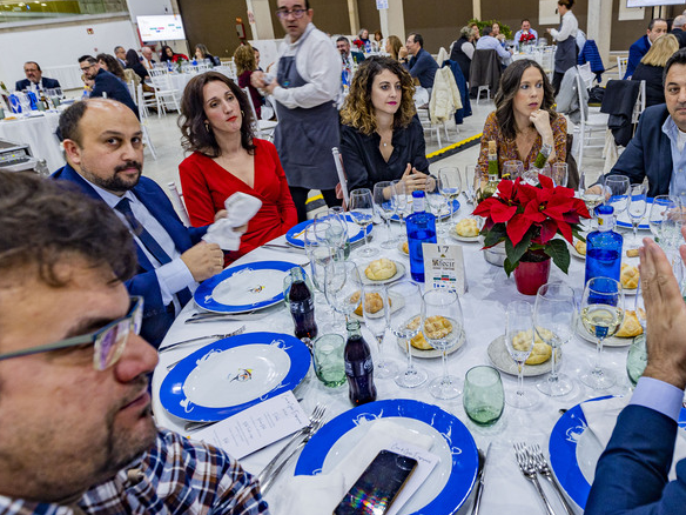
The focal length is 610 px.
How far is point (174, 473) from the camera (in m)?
0.923
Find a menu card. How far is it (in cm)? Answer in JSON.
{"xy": [255, 426], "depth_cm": 111.6}
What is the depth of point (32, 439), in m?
0.690
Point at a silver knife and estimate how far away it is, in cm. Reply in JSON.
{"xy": [475, 508], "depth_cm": 91.9}
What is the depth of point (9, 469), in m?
0.683
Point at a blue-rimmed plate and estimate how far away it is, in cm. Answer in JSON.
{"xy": [432, 488], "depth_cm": 94.8}
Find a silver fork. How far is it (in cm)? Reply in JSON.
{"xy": [545, 501], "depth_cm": 92.6}
